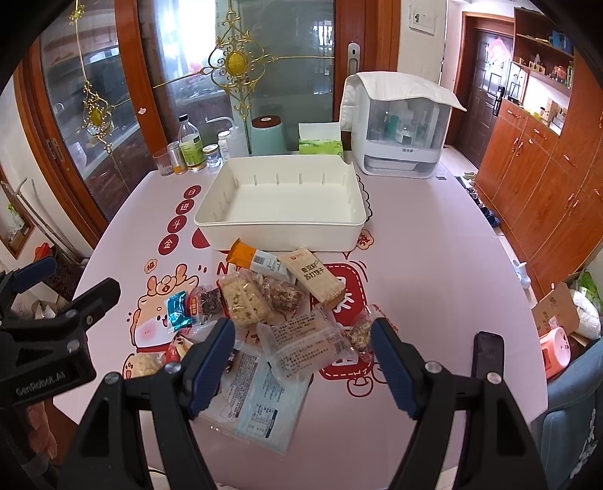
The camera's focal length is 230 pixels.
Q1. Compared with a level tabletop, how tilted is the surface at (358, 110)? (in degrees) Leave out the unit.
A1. 89

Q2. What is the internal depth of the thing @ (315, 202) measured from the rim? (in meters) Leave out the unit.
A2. 0.083

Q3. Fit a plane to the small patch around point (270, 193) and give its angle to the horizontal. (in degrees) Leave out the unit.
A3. 1

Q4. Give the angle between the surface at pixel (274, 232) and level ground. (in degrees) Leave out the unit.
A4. 85

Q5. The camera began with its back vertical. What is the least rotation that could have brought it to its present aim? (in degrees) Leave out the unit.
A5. 49

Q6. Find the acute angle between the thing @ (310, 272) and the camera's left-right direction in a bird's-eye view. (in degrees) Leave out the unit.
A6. 51

